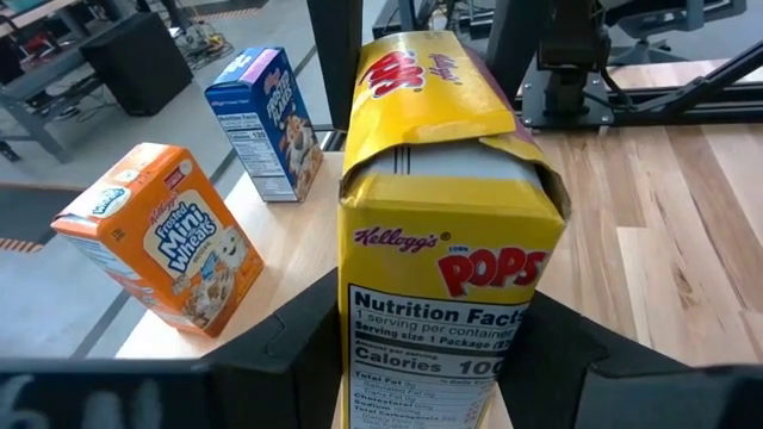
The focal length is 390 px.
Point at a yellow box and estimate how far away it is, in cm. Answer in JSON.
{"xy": [454, 206], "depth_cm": 6.0}
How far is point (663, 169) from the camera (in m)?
0.50
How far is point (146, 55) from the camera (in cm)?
292.5
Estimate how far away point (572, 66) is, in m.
0.54
